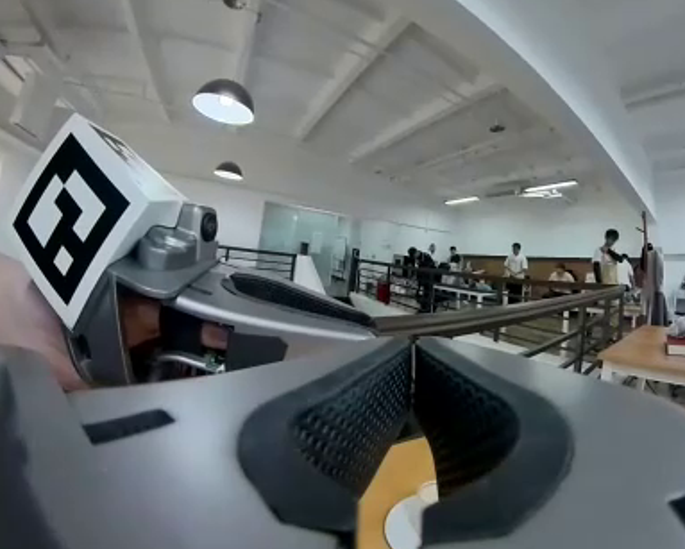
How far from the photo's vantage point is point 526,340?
299.0 cm

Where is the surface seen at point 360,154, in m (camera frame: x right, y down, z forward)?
(0.313, -2.631, 5.655)

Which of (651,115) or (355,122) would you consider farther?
(355,122)

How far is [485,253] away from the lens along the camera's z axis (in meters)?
5.479

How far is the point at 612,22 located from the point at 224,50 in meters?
4.813

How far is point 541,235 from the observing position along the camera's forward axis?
16.138 feet

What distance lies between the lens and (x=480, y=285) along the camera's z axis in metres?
4.025

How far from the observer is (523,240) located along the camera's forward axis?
514.3cm

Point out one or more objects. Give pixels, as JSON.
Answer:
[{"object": "white disc", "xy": [397, 526]}]

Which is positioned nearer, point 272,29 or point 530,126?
point 272,29

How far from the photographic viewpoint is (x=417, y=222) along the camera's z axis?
5.997 metres

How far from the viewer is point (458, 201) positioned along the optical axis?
565.4cm

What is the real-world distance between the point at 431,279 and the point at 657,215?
15.544ft

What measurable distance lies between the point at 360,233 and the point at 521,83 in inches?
198.42

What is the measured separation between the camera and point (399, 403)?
4.11 inches

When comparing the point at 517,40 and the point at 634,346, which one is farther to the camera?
the point at 634,346

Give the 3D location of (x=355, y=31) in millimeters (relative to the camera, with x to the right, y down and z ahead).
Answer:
(-29, -2849, 2467)

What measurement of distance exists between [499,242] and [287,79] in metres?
5.357
